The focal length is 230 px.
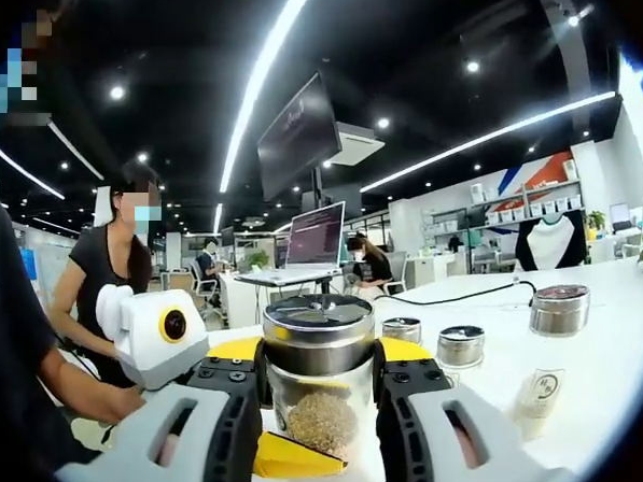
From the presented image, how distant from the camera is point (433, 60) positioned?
178.3 cm

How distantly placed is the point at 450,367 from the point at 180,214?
6676mm

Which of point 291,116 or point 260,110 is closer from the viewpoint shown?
point 291,116

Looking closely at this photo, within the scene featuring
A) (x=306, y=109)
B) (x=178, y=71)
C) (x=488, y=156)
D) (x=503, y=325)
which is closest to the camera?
(x=503, y=325)

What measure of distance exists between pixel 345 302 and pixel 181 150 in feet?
14.041

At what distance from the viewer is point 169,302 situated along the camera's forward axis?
13.1 centimetres

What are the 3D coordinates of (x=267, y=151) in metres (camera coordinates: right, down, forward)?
(-0.263, -0.439, 1.030)

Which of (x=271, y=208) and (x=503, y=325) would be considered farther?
(x=271, y=208)

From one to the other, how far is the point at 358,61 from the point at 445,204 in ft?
13.459

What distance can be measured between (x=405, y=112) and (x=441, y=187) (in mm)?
3088

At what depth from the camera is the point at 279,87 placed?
7.713 feet

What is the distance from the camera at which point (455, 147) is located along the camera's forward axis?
3.136 metres

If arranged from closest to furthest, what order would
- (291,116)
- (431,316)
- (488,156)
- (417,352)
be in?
1. (417,352)
2. (431,316)
3. (291,116)
4. (488,156)

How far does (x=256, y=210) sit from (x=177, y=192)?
215.0 centimetres

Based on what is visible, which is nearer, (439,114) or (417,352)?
(417,352)

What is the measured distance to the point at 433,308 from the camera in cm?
54.9

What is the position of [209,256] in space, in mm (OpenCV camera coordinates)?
(-1793, 255, 3335)

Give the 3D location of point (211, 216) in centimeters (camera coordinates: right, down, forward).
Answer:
(-296.7, -64.8, 562.8)

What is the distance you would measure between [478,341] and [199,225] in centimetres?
639.6

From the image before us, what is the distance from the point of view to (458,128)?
311.9 centimetres

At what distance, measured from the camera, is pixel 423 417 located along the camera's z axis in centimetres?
4.5

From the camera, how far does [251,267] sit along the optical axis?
308.0 centimetres

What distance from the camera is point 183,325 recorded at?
0.136 m
